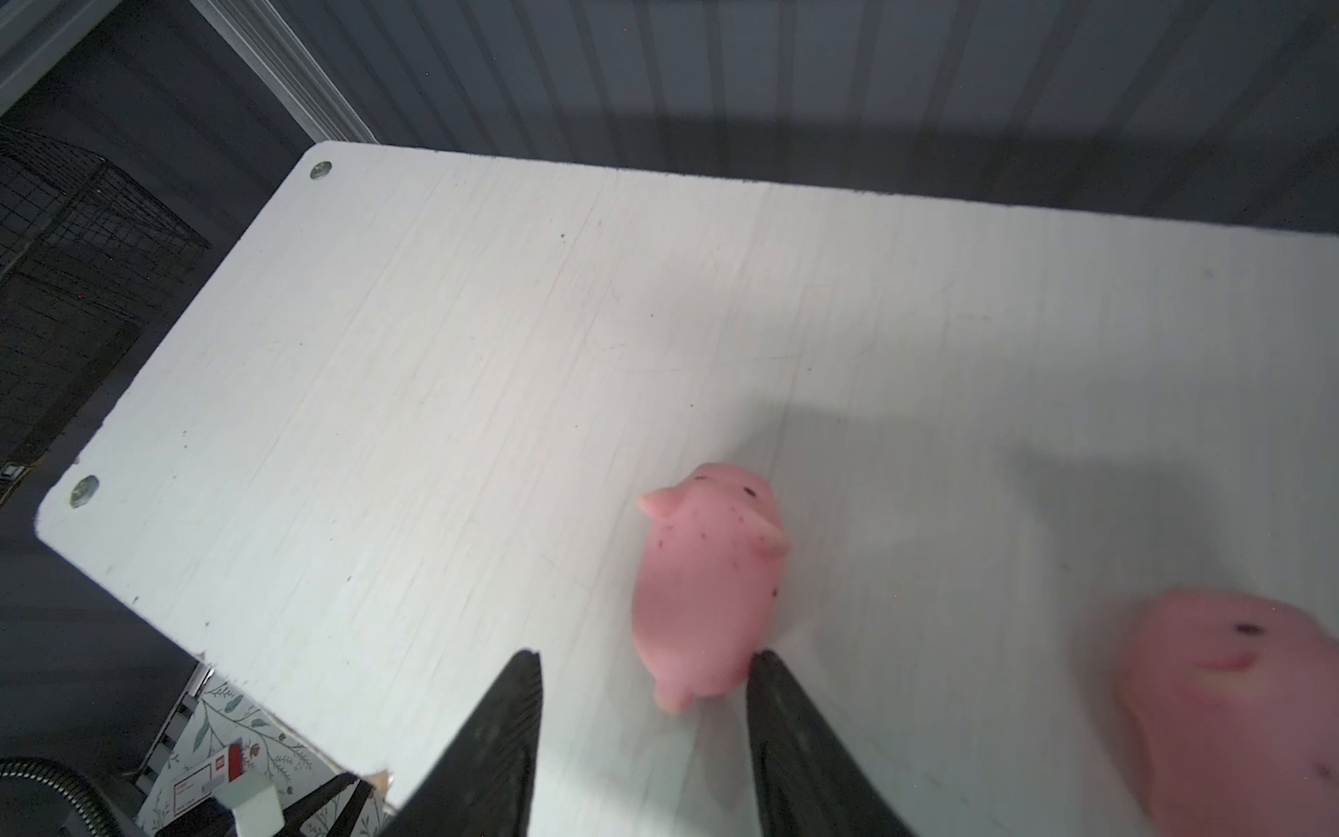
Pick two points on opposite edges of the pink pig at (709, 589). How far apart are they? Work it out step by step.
True span ≈ 2.9 cm
Opposite edges: (635, 585), (777, 593)
Apparent span = √((777 - 635)² + (593 - 585)²) = 142 px
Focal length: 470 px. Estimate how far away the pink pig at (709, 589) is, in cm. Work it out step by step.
Distance = focal length · true span / apparent span = 470 · 2.9 / 142 = 9.6 cm
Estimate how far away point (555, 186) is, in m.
0.189
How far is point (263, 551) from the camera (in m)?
0.151
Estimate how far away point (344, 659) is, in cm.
13.1
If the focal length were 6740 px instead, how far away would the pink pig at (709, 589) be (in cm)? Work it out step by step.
Distance = focal length · true span / apparent span = 6740 · 2.9 / 142 = 137.6 cm
